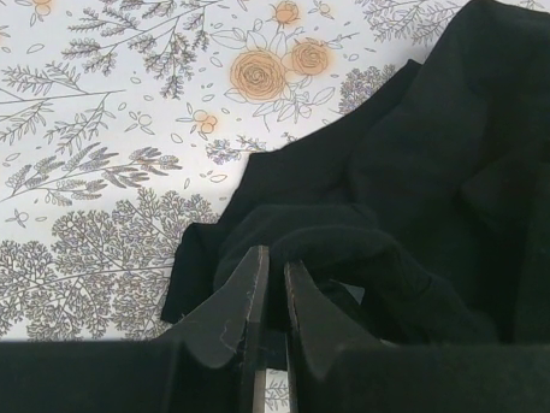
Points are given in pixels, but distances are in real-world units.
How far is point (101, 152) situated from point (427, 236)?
222 millimetres

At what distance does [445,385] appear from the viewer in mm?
32

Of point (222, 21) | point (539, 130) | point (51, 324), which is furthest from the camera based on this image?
point (222, 21)

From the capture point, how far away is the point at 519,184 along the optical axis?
301 millimetres

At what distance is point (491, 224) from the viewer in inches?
12.14

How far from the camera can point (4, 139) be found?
0.298m

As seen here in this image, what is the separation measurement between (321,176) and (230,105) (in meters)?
0.080

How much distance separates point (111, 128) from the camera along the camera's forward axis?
0.310 meters

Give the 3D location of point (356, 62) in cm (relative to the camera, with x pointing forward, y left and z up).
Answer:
(34.7, -6.0, 10.6)

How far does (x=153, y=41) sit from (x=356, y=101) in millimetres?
149

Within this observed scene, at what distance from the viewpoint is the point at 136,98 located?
316mm

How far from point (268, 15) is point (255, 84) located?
2.24 inches

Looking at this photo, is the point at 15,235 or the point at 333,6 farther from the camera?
the point at 333,6

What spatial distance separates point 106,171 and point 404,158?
0.631ft

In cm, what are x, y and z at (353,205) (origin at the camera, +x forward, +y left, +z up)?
(30.3, -5.0, 0.1)

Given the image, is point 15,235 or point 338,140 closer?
point 15,235

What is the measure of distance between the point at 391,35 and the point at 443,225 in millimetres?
150

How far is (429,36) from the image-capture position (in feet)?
1.183

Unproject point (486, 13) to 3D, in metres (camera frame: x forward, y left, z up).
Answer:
(0.298, -0.136, 0.123)

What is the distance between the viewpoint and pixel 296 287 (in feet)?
0.360

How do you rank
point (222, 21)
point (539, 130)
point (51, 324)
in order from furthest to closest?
point (222, 21) > point (539, 130) > point (51, 324)

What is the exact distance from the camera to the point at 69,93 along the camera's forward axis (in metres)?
0.310
